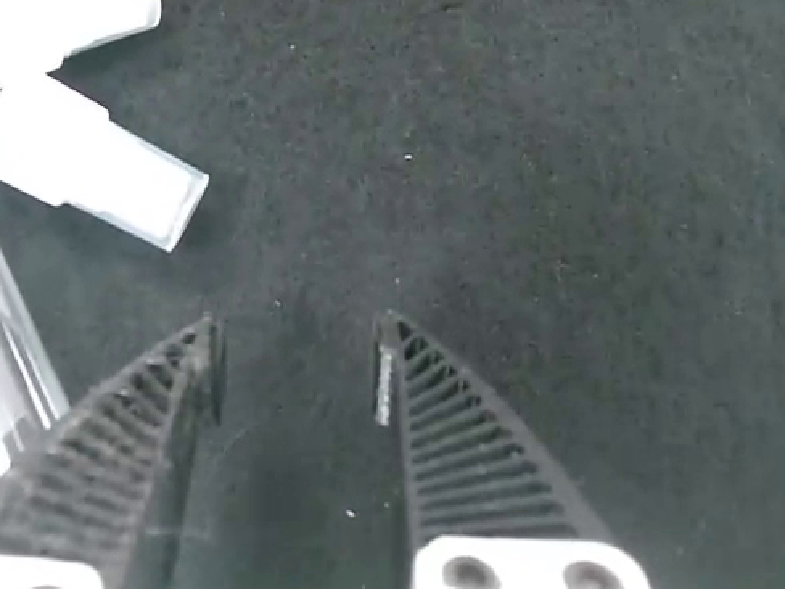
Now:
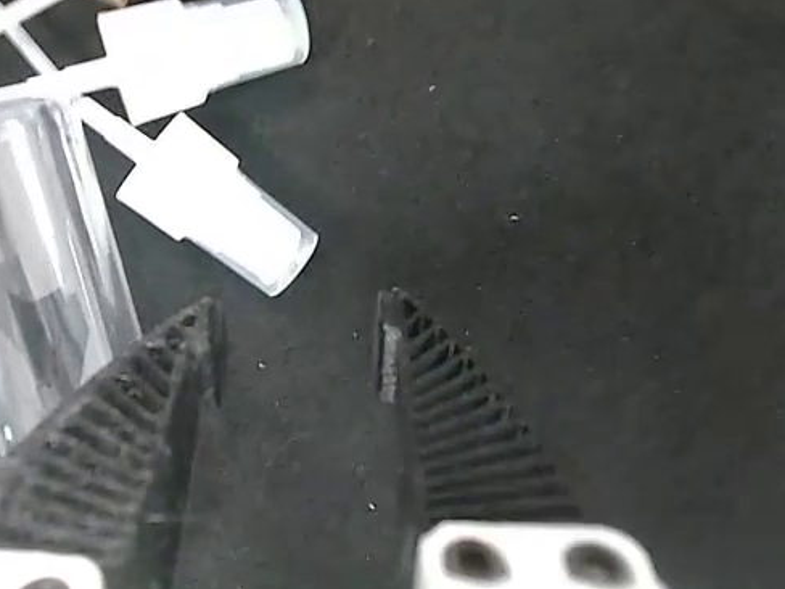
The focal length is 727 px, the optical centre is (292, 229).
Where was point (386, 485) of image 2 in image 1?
[356, 479]
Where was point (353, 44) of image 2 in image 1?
[208, 15]
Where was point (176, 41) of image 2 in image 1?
[21, 2]
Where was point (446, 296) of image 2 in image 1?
[364, 247]
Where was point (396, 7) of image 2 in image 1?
out of view
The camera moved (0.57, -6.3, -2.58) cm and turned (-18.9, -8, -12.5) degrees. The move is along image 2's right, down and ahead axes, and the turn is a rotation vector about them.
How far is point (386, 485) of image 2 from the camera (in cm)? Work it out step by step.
In image 1: (356, 479)
Lens distortion: small
Corrected for the turn = (356, 479) rotated by (18.9, 8, 12.5) degrees = (425, 252)
Parallax in y = 252 - 485 = -233 px
Pixels from centre = 252 - 229 = 23 px
Depth = (focal length × move down - pixels from centre × move ahead) / parallax = (727 × (-6.3) - 23 × (-2.58)) / (-233) = (-4580.1 - (-59.34)) / (-233) = -4520.76 / (-233) = 19.4 cm
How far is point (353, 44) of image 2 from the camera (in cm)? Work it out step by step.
In image 1: (208, 15)
Lens distortion: small
Corrected for the turn = (208, 15) rotated by (18.9, 8, 12.5) degrees = (390, -288)
Parallax in y = -288 - 44 = -332 px
Pixels from centre = -288 - 229 = -517 px
Depth = (focal length × move down - pixels from centre × move ahead) / parallax = (727 × (-6.3) - (-517) × (-2.58)) / (-332) = (-4580.1 - 1333.86) / (-332) = -5913.96 / (-332) = 17.8 cm
